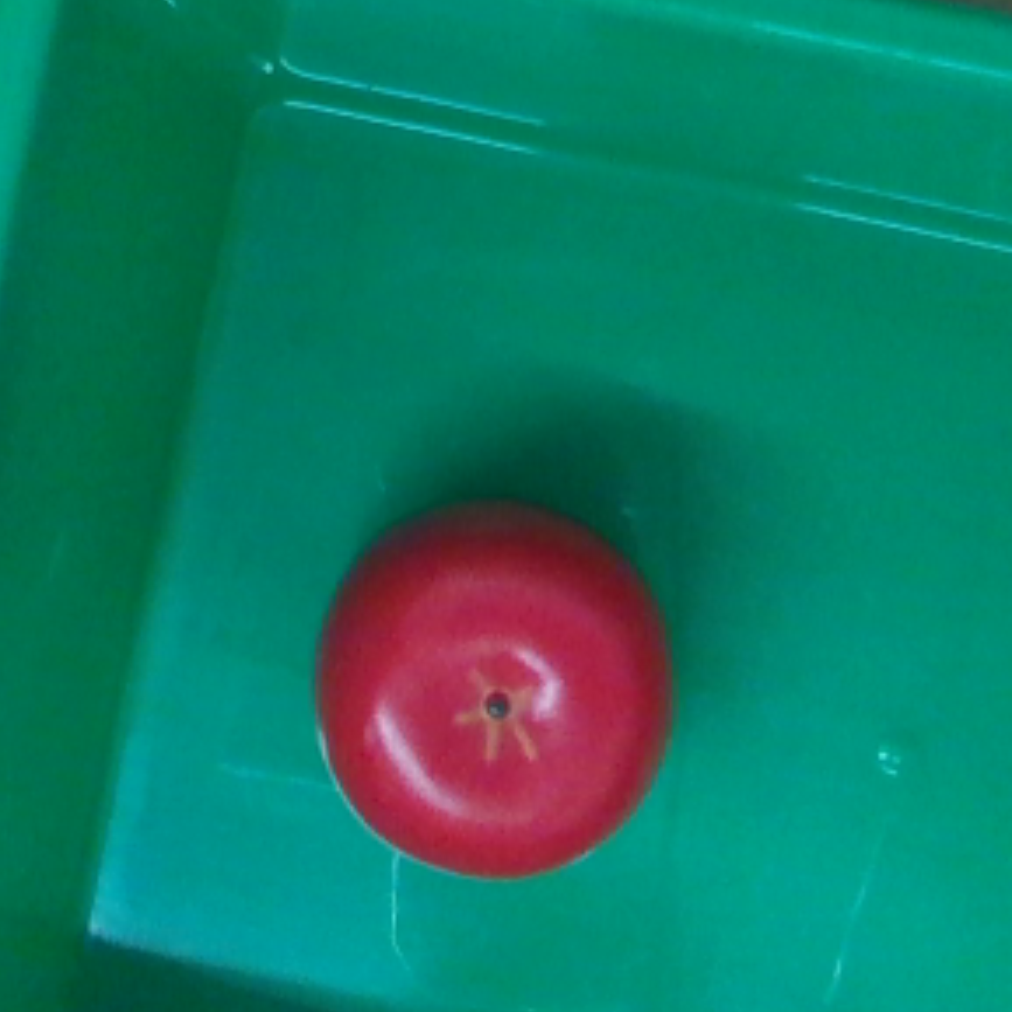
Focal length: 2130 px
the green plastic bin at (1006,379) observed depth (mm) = 477
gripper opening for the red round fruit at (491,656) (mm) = 71
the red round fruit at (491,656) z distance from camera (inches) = 16
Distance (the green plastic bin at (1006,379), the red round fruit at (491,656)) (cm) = 14
